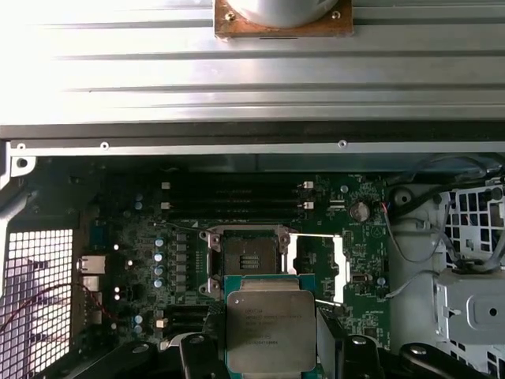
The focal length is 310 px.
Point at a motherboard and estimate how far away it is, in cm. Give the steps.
Position in the image: (172, 232)
Endpoints: (107, 261), (387, 259)
Apparent span = √((387 - 107)² + (261 - 259)²) = 280 px
True span ≈ 28.4 cm
Distance from the camera = focal length · true span / apparent span = 310 · 28.4 / 280 = 31.4 cm
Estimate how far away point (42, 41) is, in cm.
35.7
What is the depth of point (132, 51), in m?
0.355
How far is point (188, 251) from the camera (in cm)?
32.2
